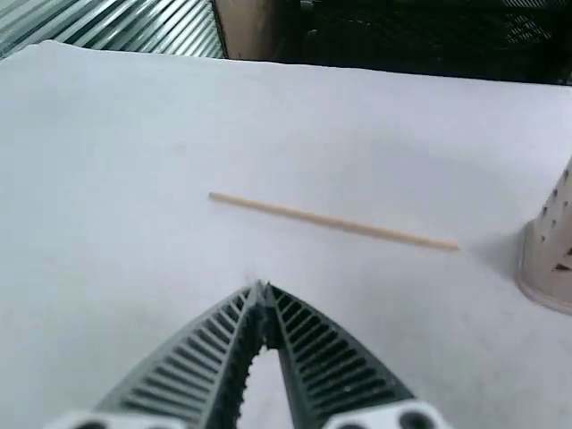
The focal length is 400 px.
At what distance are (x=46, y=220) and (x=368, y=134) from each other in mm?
275

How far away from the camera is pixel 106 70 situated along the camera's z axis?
1.524 feet

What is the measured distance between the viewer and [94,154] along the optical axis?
0.372 meters

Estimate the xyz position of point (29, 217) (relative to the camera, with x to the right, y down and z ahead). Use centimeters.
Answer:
(-20.9, 0.4, 32.8)

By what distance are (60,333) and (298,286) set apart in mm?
155

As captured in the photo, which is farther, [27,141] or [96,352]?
[27,141]

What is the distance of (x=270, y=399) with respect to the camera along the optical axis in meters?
0.221

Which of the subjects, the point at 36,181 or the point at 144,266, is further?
the point at 36,181

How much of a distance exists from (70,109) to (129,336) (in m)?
0.282

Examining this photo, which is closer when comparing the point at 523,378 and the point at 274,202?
the point at 523,378

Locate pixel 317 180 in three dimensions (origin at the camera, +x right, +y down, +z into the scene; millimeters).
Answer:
(24, -26, 323)

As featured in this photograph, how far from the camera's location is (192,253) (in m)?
0.289

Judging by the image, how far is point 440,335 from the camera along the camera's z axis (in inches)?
9.22

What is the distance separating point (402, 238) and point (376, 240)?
0.018 m

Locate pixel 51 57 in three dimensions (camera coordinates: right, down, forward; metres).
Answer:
(-0.292, -0.192, 0.501)

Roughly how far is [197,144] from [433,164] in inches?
8.05

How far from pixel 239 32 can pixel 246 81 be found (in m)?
0.607

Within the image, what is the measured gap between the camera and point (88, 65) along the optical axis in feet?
1.557

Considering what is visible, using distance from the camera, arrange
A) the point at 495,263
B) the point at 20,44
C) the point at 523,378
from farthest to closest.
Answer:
the point at 20,44, the point at 495,263, the point at 523,378

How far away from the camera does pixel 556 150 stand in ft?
1.038

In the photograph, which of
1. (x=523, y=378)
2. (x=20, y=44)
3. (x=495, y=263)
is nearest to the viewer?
(x=523, y=378)

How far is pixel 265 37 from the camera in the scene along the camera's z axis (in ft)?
3.409

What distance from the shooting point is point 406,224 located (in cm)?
28.6
